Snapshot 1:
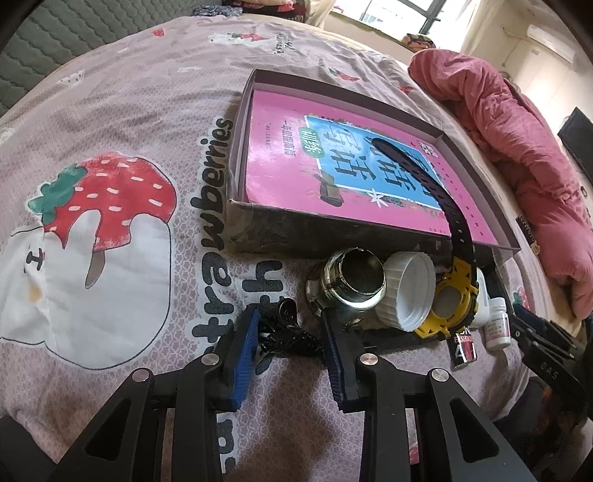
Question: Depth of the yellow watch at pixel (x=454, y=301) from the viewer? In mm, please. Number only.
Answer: 133

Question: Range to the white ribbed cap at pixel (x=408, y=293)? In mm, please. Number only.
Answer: 133

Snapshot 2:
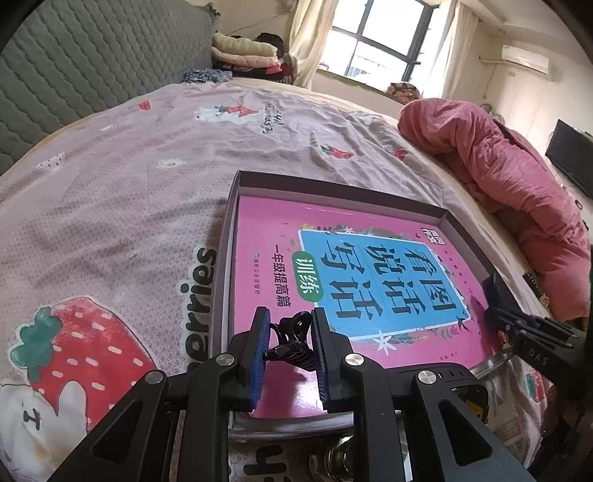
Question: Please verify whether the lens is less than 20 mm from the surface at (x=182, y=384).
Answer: no

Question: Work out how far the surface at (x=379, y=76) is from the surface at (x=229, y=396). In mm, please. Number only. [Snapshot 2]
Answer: 3945

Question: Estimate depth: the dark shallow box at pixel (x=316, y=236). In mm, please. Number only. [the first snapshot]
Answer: 125

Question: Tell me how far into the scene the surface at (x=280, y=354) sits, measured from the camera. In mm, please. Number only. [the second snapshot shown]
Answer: 100

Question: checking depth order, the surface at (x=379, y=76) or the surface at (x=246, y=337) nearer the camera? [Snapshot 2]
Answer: surface at (x=246, y=337)

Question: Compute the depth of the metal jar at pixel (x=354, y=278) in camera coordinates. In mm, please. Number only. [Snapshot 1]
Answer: 113

